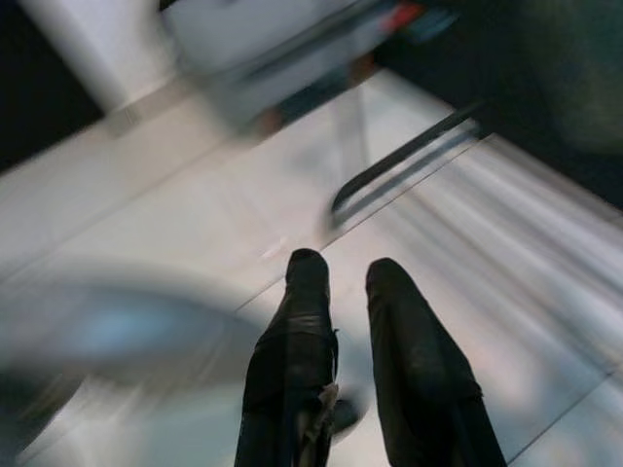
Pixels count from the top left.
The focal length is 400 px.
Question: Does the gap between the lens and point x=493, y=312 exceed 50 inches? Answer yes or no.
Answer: no

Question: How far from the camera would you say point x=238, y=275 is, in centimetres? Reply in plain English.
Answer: In camera coordinates, point x=238, y=275 has a depth of 92.4 centimetres.

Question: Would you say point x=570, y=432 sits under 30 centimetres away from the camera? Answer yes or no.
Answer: no

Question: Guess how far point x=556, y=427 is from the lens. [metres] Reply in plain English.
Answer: Measured from the camera, point x=556, y=427 is 0.621 metres away.

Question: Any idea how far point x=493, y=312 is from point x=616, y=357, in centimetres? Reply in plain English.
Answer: Point x=616, y=357 lies at a distance from point x=493, y=312 of about 19.6 centimetres.

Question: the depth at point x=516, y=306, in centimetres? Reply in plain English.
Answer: Point x=516, y=306 appears at a camera distance of 73.7 centimetres.

